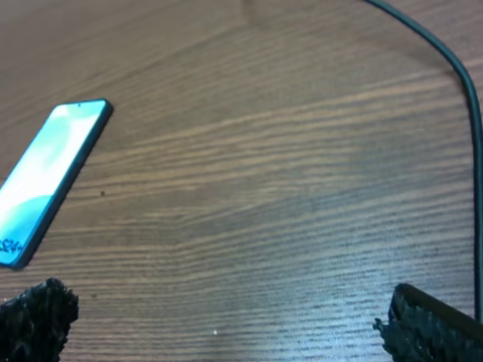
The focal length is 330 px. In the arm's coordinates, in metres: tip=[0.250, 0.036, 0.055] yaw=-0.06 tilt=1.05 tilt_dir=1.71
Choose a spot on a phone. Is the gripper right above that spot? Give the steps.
Phone: at (4, 239)
Going straight down, the gripper lands at: (281, 334)
Offset right in the image ~ -0.202 m
Offset up in the image ~ 0.073 m
Image right, in the arm's axes = (cos(yaw), sin(yaw)) = (cos(-0.06), sin(-0.06)) = (0.998, -0.060)
Image up, in the arm's axes = (-sin(yaw), cos(yaw)) = (0.060, 0.998)
Move = offset right * image right + offset up * image up = -0.202 * (0.998, -0.060) + 0.073 * (0.060, 0.998) = (-0.197, 0.085) m
New position = tip + move = (0.250, 0.036) + (-0.197, 0.085) = (0.053, 0.121) m
Length of the move = sqrt((-0.197)**2 + 0.085**2) = 0.215 m
Lined up (within 0.02 m)? 0.215 >= 0.02, so no
